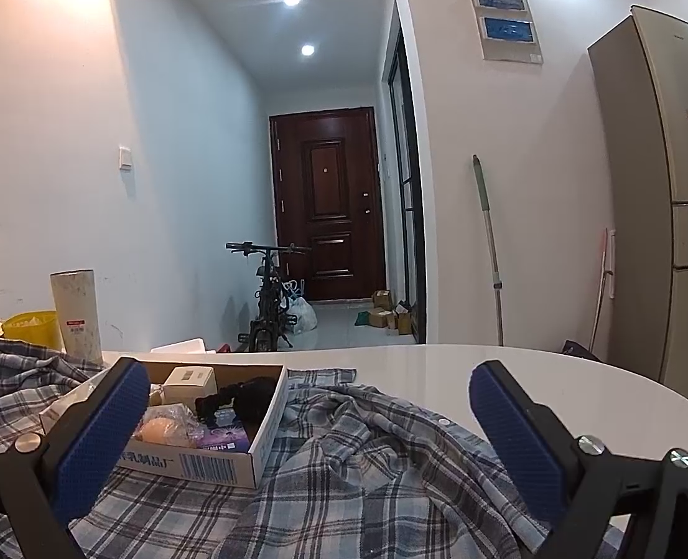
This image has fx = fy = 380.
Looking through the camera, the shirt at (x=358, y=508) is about 0.25 m away.
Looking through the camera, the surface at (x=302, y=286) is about 3.46 m away.
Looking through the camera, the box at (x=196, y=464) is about 0.28 m away.
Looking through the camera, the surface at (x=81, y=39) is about 0.92 m away.
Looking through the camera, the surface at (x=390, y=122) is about 3.28 m away.
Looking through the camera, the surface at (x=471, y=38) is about 1.42 m away.
